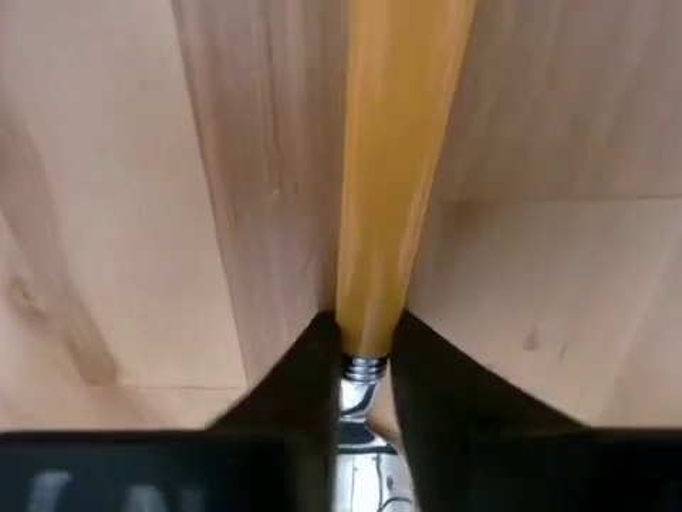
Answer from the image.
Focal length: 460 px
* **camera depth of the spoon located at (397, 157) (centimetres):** 7.7
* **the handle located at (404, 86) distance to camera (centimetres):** 7.2
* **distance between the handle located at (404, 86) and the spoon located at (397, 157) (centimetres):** 1.1
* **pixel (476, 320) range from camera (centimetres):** 10.4
